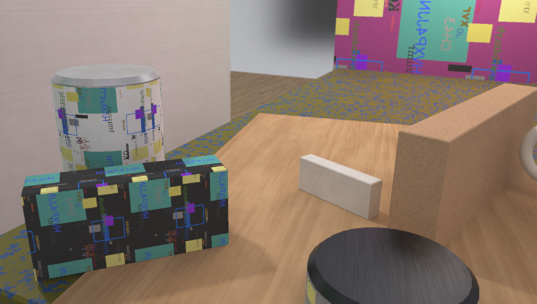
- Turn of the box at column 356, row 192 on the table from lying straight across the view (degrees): 49 degrees
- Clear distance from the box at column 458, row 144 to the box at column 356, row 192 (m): 0.024 m
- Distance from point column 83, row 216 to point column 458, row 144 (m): 0.233 m
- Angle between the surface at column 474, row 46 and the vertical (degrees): 0 degrees
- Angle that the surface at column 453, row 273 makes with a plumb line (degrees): 90 degrees
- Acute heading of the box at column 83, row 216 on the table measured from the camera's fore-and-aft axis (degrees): 67 degrees
